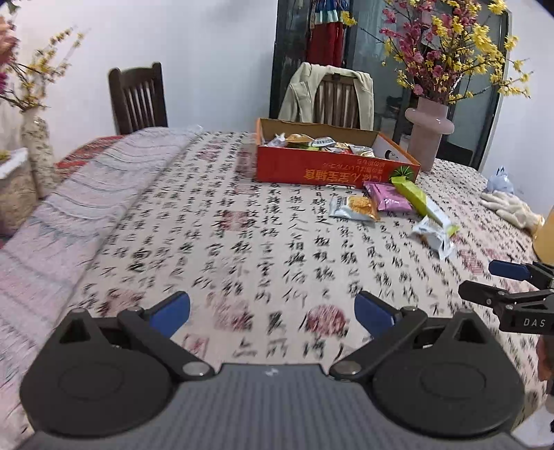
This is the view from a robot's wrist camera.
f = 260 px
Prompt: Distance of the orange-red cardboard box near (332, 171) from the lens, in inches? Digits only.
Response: 17.3

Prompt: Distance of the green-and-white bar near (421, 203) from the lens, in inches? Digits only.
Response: 15.3

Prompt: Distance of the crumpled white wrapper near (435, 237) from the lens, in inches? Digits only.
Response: 13.0

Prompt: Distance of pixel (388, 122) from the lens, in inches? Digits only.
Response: 81.3

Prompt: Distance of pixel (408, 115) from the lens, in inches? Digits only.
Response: 22.4

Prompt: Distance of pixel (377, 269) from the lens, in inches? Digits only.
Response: 11.7

